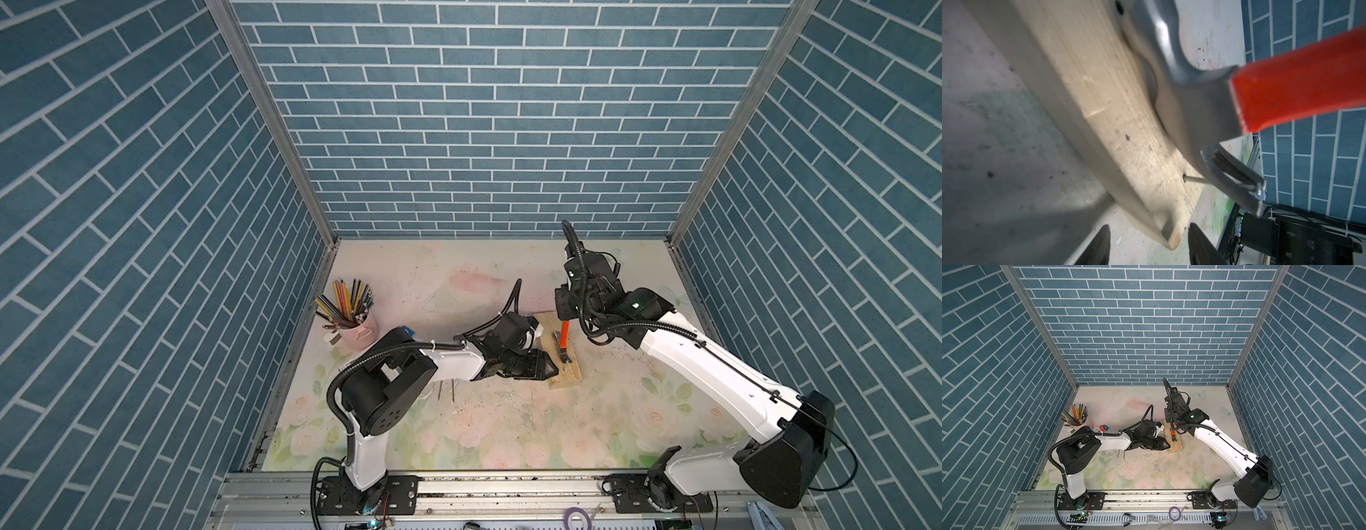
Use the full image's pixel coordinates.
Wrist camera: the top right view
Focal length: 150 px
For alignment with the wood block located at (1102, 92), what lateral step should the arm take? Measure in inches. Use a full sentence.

With respect to the gripper tips, the lateral displacement of the wood block located at (1102, 92) is 0.8 in to the left.

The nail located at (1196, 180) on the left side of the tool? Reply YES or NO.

NO

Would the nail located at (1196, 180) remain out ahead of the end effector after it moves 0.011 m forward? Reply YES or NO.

YES

